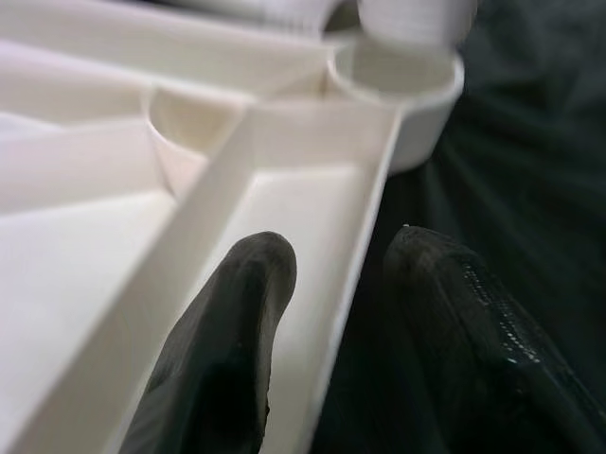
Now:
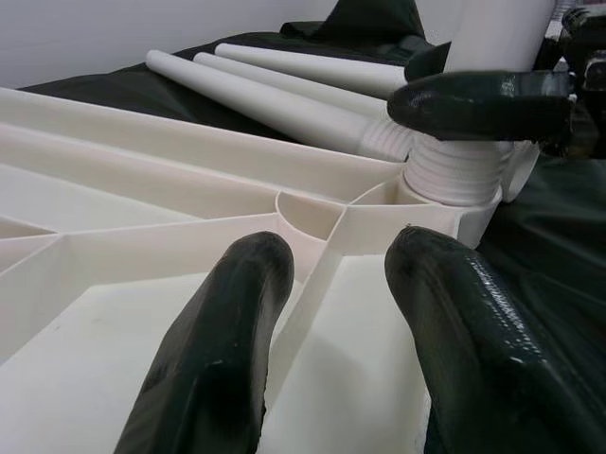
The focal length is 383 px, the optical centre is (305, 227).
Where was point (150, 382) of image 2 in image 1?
on the gripper
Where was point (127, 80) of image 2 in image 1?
out of view
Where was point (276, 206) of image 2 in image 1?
[160, 104]
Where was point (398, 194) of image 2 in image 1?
[325, 82]
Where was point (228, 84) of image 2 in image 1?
out of view
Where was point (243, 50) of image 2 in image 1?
out of view
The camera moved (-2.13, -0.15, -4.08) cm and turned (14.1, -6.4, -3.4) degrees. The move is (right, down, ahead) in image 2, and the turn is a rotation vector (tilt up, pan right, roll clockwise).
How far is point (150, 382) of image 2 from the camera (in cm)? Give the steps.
Match in image 1: it moves with the camera, so can't triangulate
Depth: about 6.0 cm
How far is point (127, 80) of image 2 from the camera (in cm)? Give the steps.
Match in image 1: out of view, so can't triangulate
Depth: about 43.8 cm
